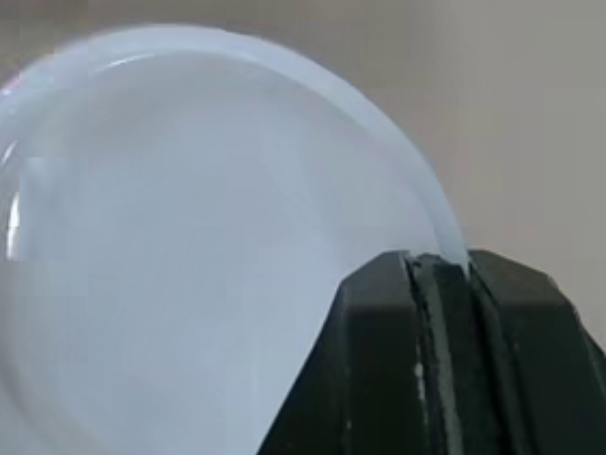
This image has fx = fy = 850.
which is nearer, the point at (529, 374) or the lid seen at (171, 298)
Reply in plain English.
Of the point at (529, 374) and the lid seen at (171, 298), the one in front from the camera's view is the point at (529, 374).
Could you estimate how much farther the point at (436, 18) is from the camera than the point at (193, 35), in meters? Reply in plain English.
The additional distance from the camera to the point at (436, 18), beyond the point at (193, 35), is 0.178 meters.
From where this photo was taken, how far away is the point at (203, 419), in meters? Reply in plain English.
The z-distance from the camera to the point at (203, 419) is 0.122 meters.
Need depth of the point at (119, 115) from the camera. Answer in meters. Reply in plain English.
The camera is separated from the point at (119, 115) by 0.116 meters.
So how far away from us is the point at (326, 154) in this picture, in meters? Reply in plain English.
The distance between the lens and the point at (326, 154) is 0.114 meters.
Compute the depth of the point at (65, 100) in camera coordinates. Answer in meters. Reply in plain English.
The picture puts the point at (65, 100) at a depth of 0.114 meters.
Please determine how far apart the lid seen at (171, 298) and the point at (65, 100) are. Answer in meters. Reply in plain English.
The 3D distance between the lid seen at (171, 298) and the point at (65, 100) comes to 0.031 meters.
